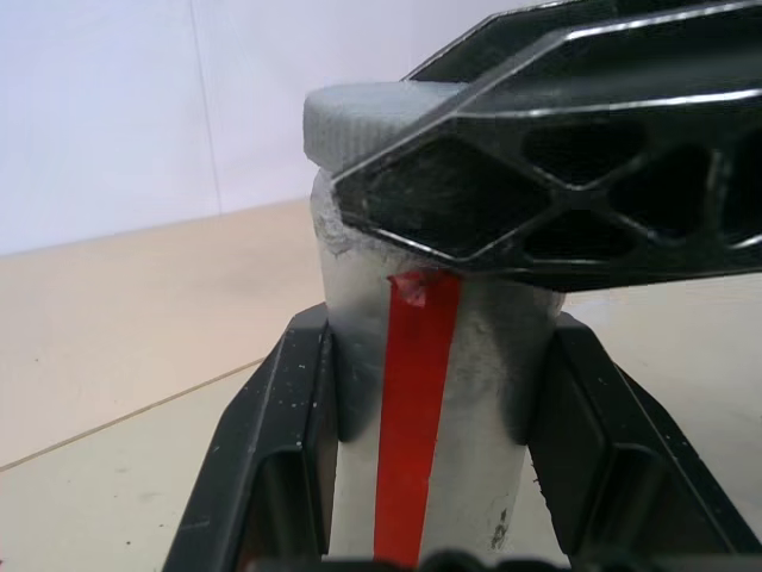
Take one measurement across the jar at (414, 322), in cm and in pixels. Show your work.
Actual span ≈ 3.6 cm
Endpoints: (331, 328), (556, 314)
Apparent span = √((556 − 331)² + (328 − 314)²) = 225 px
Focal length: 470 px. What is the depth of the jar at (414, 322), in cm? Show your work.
Depth = focal length × actual span ÷ apparent span = 470 × 3.6 ÷ 225 = 7.5 cm
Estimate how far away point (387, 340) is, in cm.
7.1
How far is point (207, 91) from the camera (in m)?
0.612
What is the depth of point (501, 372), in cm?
7.2
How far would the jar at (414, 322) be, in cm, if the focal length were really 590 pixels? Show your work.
Depth = focal length × actual span ÷ apparent span = 590 × 3.6 ÷ 225 = 9.4 cm
